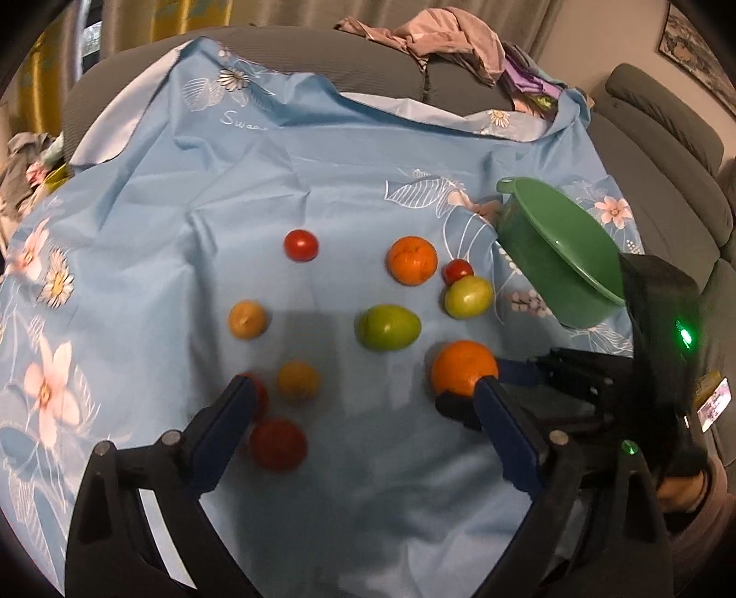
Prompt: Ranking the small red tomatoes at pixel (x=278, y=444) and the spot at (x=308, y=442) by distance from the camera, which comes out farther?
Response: The spot at (x=308, y=442)

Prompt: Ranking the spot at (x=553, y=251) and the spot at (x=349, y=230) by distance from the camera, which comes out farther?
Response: The spot at (x=349, y=230)

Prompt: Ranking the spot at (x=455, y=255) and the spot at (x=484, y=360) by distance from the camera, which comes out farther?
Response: The spot at (x=455, y=255)

